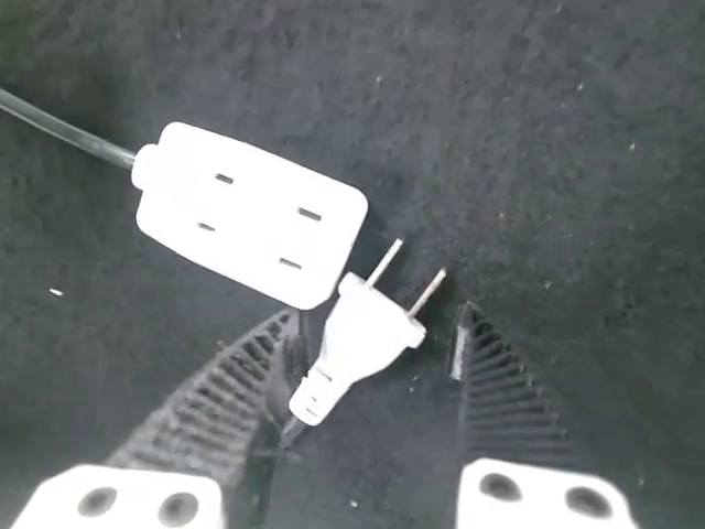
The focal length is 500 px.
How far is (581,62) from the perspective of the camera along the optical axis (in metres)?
0.113

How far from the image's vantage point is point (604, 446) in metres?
0.123

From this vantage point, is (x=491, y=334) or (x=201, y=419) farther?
(x=491, y=334)

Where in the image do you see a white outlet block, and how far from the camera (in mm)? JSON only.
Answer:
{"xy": [250, 227], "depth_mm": 122}

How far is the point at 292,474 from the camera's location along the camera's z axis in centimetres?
13.7

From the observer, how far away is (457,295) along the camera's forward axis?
0.124 metres

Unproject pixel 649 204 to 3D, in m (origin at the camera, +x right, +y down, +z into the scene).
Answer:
(0.069, -0.012, 0.115)

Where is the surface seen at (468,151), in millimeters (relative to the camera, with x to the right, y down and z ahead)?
(29, -25, 119)

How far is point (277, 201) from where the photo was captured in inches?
4.76

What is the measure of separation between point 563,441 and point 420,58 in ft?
0.286

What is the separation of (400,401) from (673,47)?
0.104 metres

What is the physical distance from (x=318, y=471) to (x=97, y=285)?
0.079 m

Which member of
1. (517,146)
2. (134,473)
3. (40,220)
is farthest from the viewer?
(40,220)

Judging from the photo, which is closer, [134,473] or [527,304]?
[134,473]

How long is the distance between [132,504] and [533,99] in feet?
0.366

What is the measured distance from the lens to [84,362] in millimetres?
143

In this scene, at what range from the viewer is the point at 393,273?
12.6 cm

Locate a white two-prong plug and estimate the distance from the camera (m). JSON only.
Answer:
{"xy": [357, 330], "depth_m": 0.120}

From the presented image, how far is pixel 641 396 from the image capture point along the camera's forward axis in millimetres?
120
